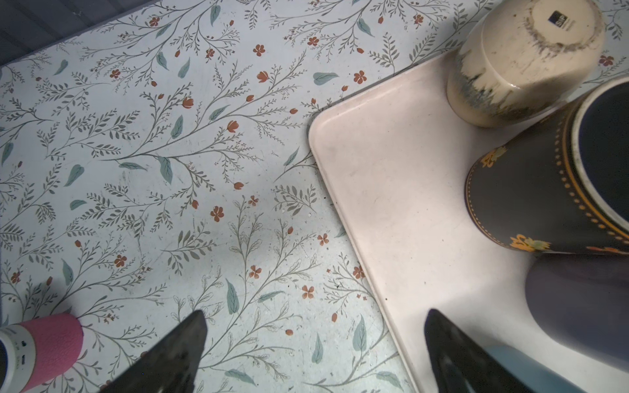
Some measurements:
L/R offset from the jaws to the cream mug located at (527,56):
16.7 centimetres right
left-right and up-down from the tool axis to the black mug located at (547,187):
14.7 centimetres right; 3.0 centimetres up
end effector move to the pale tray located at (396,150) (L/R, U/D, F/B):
9.5 centimetres right; 1.7 centimetres up; 18.7 centimetres forward
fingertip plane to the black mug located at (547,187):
6.4 centimetres
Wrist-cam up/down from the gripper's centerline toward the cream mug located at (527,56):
up
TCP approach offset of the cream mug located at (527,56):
13.8 centimetres
